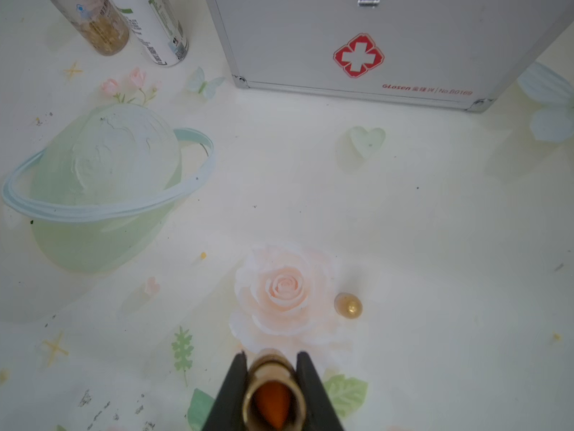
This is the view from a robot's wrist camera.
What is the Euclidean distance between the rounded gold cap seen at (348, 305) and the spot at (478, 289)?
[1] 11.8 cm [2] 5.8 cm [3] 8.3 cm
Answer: [1]
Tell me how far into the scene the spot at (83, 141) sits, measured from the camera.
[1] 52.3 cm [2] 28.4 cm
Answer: [2]
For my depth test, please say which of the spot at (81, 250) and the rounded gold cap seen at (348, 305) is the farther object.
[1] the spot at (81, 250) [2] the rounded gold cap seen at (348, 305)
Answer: [1]
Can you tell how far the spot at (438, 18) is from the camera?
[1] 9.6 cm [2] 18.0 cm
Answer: [2]
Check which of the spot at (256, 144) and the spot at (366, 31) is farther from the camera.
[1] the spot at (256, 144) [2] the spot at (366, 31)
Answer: [1]
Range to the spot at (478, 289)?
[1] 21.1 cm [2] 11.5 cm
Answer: [1]
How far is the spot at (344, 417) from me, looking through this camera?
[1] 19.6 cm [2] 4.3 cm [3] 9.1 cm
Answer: [1]
